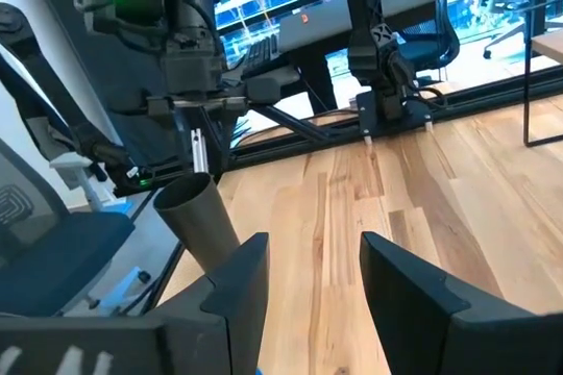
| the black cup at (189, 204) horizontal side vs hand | left |
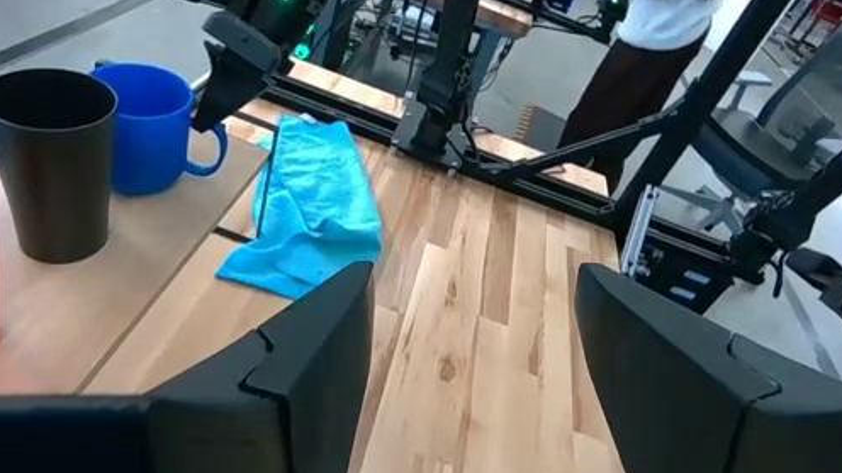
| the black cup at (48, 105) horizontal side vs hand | left |
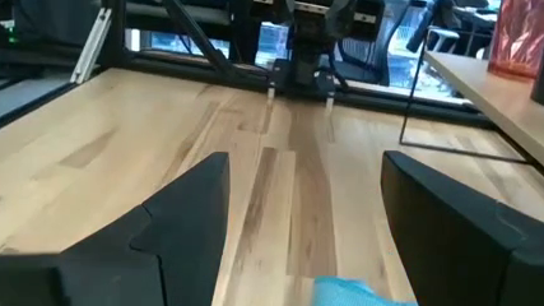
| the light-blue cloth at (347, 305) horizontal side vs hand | right |
